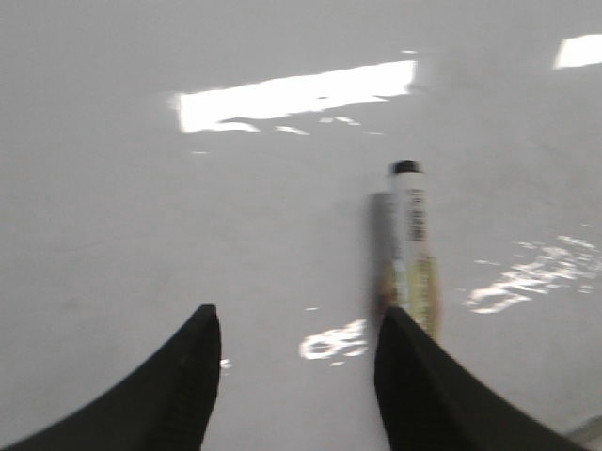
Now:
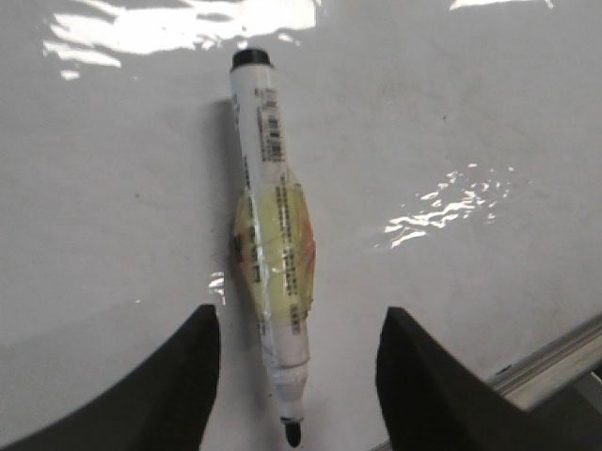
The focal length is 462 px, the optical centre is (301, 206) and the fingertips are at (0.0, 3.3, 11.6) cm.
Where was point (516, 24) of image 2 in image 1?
out of view
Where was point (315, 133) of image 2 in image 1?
[444, 217]
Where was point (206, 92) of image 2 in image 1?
[365, 187]
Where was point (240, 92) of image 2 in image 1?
[397, 192]
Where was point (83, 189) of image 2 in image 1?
[281, 257]
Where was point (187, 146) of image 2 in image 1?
[351, 226]
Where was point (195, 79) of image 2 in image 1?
[358, 178]
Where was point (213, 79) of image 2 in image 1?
[372, 178]
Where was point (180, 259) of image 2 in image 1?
[341, 309]
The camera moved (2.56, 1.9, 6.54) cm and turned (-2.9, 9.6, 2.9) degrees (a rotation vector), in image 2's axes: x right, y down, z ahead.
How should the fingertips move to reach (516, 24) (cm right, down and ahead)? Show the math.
Match in image 1: out of view, so can't triangulate
Estimated depth ~ 23.5 cm
Right of the camera ~ 10.8 cm
Down from the camera ~ -9.1 cm
Offset = (right, down, depth) - fingertips = (10.8, -9.1, 23.5) - (0.0, 3.3, 11.6) = (10.8, -12.4, 11.9) cm
Would the fingertips close on that exact spot? no
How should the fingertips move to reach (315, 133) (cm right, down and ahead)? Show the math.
Match in image 1: (444, 217)
Lens distortion: small
Corrected for the turn = (444, 217) rotated by (2.9, -9.6, -2.9) degrees = (362, 189)
Shift in y = 189 - 133 = 56 px
Pixels from centre = 189 - 206 = -17 px
Depth = (focal length * move down - pixels from centre * move ahead) / shift = (462 * 1.9 - (-17) * 6.54) / 56 = (877.8 - (-111.18)) / 56 = 988.98 / 56 = 17.7 cm
Right of the camera = (x - centre x) * depth / focal length = (315 - 301) * 17.7 / 462 = 0.5 cm
Down from the camera = (y - centre y) * depth / focal length = (133 - 206) * 17.7 / 462 = -2.8 cm
Offset = (right, down, depth) - fingertips = (0.5, -2.8, 17.7) - (0.0, 3.3, 11.6) = (0.5, -6.1, 6.1) cm
Would the fingertips close on that exact spot? no
